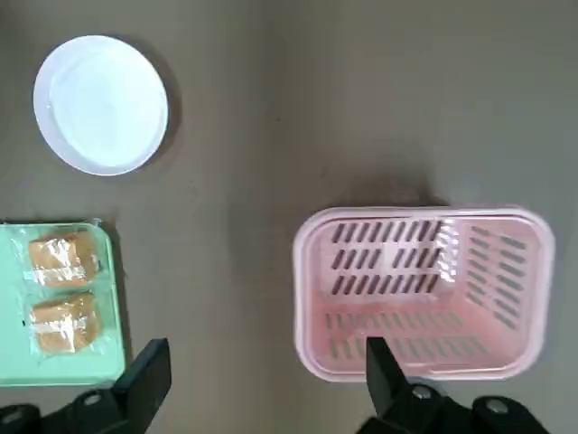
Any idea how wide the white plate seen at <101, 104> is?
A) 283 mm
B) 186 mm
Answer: B)
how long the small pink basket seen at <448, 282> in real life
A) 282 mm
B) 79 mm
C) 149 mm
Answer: A)
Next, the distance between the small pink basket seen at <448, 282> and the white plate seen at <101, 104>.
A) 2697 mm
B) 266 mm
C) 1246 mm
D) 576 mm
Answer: D)
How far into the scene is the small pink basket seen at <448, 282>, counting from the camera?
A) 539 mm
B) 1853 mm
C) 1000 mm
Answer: A)
